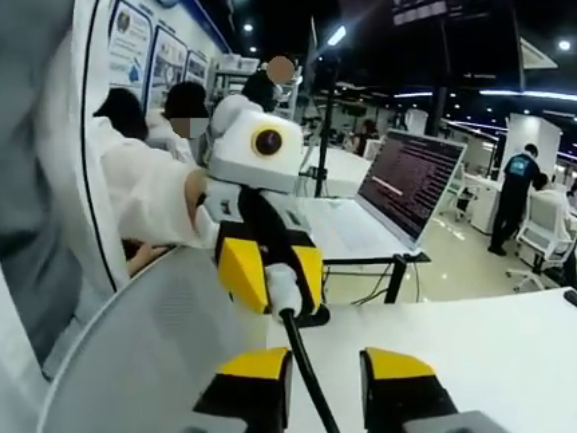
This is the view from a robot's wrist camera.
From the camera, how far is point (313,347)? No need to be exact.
Maybe 0.47 meters.
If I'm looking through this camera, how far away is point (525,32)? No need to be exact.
I'd say 1.68 meters.
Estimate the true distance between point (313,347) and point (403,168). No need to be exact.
I get 0.47 meters.
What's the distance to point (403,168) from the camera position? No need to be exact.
Roughly 0.66 meters from the viewpoint.
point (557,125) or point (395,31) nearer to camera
Going with point (395,31).
